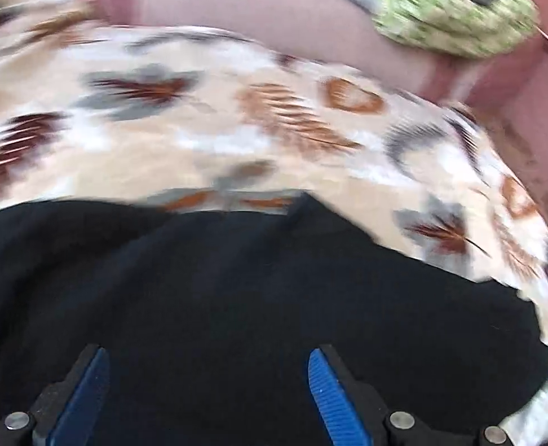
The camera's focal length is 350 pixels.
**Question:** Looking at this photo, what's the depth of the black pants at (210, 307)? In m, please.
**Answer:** ~0.201 m

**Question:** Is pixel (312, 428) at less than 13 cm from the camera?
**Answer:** no

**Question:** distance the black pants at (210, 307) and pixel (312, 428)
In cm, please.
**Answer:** ~9.8 cm

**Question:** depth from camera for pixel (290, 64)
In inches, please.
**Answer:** ~20.9 in

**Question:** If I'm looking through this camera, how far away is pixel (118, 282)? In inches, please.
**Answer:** ~7.0 in

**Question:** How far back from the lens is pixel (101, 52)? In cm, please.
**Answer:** ~38.9 cm

